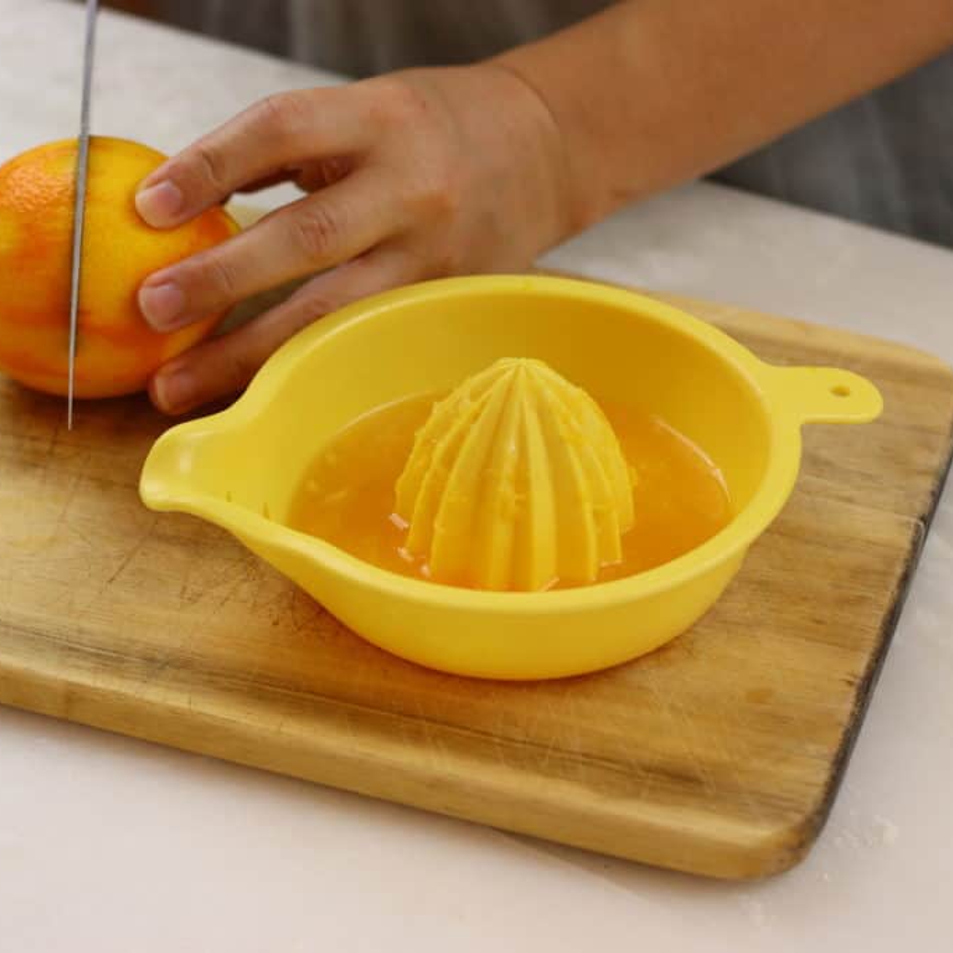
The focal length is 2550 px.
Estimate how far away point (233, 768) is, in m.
0.657
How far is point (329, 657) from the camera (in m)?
0.665
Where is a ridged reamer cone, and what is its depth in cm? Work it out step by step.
Position in the image: (516, 483)
Endpoints: (405, 546), (611, 429)
Size in the image = sqrt((611 - 405)^2 + (546 - 429)^2) = 237 px
Actual size: about 6.3 cm
Depth = focal length * actual size / size in the image = 2550 * 6.3 / 237 = 67.8 cm
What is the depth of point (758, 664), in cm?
66.3
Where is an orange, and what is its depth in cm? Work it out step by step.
Position in the image: (39, 271)
Endpoints: (71, 138), (80, 396)
Size in the image = sqrt((80 - 71)^2 + (396 - 138)^2) = 258 px
Actual size: about 7.3 cm
Depth = focal length * actual size / size in the image = 2550 * 7.3 / 258 = 72.2 cm
